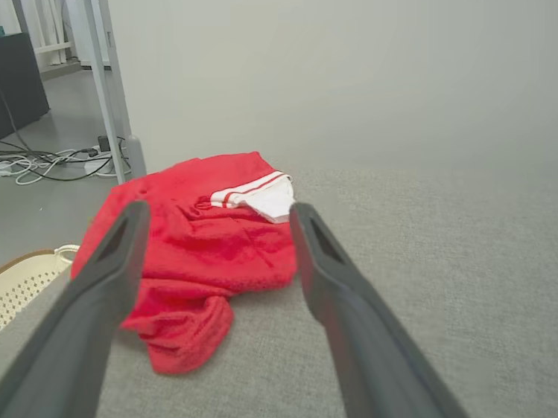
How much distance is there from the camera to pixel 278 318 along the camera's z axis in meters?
0.26

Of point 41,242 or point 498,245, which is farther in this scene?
point 41,242

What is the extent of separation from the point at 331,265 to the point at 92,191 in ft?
4.07

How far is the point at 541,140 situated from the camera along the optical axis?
67.8cm

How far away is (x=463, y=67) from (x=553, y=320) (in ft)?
1.73

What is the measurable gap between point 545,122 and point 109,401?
2.495 feet

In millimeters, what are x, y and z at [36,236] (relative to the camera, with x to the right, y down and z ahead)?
(-680, 82, 943)

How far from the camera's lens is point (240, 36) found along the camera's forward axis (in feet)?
2.37

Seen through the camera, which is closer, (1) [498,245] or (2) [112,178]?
(1) [498,245]

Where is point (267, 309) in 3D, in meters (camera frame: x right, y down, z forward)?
(-0.008, 0.071, 0.260)

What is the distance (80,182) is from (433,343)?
125.9cm

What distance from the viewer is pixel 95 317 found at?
0.07 metres

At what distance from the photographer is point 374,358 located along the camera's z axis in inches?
2.64

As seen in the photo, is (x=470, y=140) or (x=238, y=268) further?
(x=470, y=140)

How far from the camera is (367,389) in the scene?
0.208 ft

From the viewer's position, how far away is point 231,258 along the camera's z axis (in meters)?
0.27

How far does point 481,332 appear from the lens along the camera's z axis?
24.5 cm
